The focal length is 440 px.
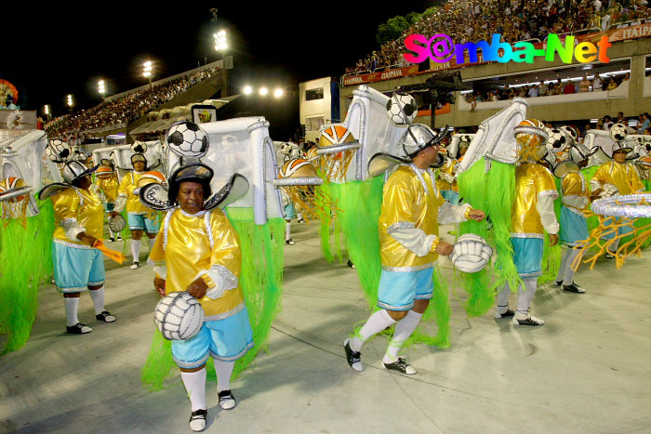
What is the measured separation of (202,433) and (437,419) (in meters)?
1.48

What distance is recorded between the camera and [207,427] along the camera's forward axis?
2.81m

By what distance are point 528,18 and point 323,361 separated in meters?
18.0

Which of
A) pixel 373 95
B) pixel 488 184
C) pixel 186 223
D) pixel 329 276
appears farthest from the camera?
pixel 329 276

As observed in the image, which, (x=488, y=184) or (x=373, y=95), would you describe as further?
(x=488, y=184)

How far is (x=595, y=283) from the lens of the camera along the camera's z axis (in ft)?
18.8

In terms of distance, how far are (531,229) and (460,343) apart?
126cm

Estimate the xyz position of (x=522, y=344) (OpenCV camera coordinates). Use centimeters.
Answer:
(176, 114, 396)

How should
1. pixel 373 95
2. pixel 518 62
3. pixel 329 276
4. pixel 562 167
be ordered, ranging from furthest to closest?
pixel 518 62 > pixel 329 276 > pixel 562 167 > pixel 373 95

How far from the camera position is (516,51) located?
55.6 feet

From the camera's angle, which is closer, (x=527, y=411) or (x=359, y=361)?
(x=527, y=411)

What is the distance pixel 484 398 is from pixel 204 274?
82.3 inches

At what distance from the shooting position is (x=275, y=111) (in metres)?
25.7

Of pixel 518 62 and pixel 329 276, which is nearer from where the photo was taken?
pixel 329 276

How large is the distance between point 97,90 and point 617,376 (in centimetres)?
6222

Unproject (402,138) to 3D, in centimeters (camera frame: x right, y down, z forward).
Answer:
(57, -59, 332)

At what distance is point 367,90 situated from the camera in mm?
3404

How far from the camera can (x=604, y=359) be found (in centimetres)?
365

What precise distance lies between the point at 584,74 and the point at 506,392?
18.3m

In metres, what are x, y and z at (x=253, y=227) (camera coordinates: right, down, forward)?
(-0.52, 0.07, 3.17)

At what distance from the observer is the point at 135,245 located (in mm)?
7051

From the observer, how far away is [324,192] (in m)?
3.71

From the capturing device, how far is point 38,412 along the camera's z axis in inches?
120
